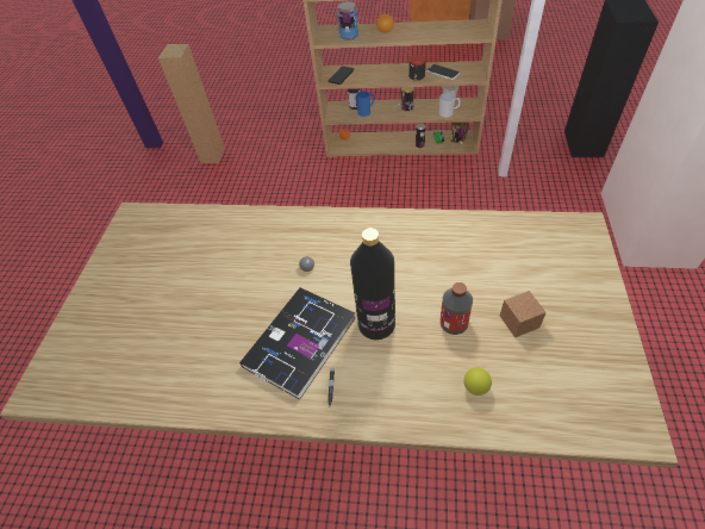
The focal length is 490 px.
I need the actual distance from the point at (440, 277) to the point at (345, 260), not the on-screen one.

I'd say 247 mm.

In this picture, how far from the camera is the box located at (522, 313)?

Looks like 1052 mm.

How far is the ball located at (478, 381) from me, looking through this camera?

Somewhere near 975 mm.

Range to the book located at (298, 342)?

Estimated at 1101 mm.

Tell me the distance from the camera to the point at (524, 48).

Depth: 2046 mm.

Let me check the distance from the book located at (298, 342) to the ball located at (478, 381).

Somewhere around 400 mm.

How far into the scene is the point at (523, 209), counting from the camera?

It's about 2432 mm away.

